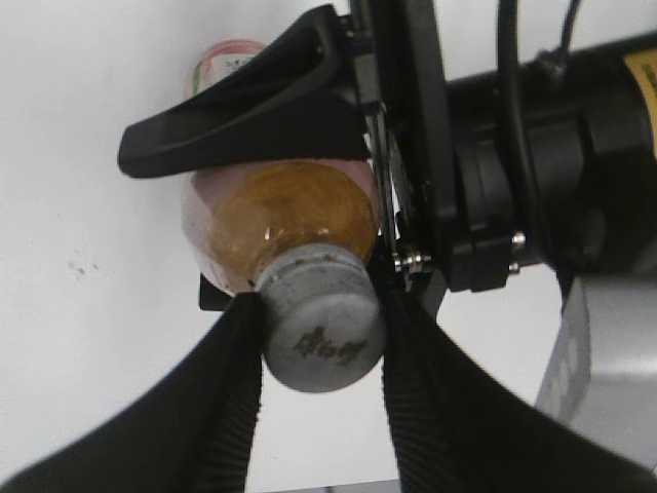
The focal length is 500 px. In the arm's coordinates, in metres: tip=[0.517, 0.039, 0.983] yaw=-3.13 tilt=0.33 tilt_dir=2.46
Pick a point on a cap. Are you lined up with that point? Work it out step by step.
Cap: at (319, 329)
Where the gripper would land: (326, 333)
Error right in the image ≈ -0.005 m
Error up in the image ≈ 0.013 m
Image right, in the arm's axes = (cos(yaw), sin(yaw)) = (cos(-3.13), sin(-3.13)) = (-1.000, -0.012)
Image up, in the arm's axes = (-sin(yaw), cos(yaw)) = (0.012, -1.000)
Move = error right * image right + error up * image up = -0.005 * (-1.000, -0.012) + 0.013 * (0.012, -1.000) = (0.005, -0.013) m
Target = tip + move = (0.517, 0.039) + (0.005, -0.013) = (0.522, 0.026) m
Length of the move = sqrt(0.005^2 + (-0.013)^2) = 0.014 m
Lined up (within 0.02 m)? 0.014 < 0.02, so yes
